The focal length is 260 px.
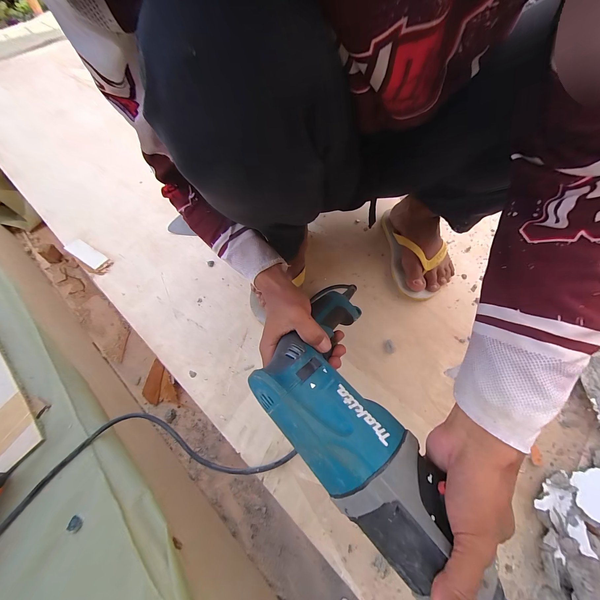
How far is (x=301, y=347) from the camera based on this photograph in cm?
27.8

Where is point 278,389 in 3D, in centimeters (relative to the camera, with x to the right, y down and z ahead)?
(-2.0, 8.3, 23.9)

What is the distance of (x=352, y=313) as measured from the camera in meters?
0.371

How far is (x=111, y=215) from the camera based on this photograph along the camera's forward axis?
0.660 metres

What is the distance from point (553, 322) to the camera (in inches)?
7.59

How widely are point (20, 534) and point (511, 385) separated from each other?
60.4cm

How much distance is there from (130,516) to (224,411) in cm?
16.6

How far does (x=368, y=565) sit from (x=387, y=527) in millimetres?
180

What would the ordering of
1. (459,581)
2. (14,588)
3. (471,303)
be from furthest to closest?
(471,303) > (14,588) > (459,581)

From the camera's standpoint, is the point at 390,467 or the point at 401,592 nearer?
the point at 390,467

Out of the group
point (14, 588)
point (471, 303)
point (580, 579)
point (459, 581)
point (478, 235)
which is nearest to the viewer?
point (459, 581)

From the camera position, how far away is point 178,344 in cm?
47.3

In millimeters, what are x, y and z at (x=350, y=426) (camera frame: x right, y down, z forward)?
(46, 115, 234)

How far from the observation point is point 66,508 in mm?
347

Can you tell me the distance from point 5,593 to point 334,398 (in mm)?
472

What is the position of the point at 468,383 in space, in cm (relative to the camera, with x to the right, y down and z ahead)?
(15.2, 7.5, 23.3)

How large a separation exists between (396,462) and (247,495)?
18.54 inches

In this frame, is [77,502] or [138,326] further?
[138,326]

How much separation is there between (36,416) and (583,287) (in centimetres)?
69.4

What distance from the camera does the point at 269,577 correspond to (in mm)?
487

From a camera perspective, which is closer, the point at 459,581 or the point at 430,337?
the point at 459,581

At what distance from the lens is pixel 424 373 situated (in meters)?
0.423

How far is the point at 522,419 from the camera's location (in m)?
0.195
